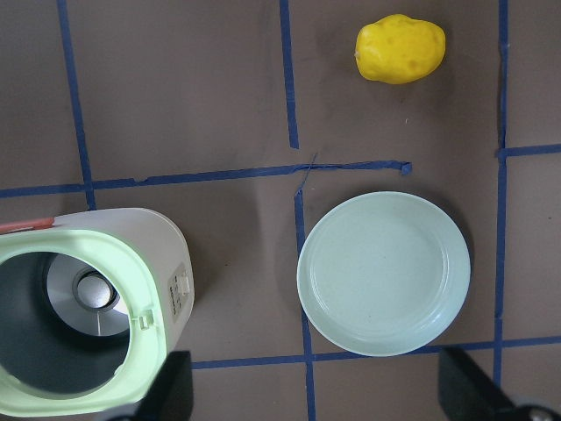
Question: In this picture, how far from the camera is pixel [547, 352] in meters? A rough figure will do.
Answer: About 0.51 metres

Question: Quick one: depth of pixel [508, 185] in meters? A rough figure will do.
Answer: About 0.47 metres

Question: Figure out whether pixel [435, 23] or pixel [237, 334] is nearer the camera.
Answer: Pixel [435, 23]

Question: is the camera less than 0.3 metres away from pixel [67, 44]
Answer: No

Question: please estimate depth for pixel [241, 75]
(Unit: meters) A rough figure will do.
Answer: About 0.45 metres

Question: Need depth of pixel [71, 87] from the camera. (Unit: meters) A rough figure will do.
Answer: About 0.46 metres

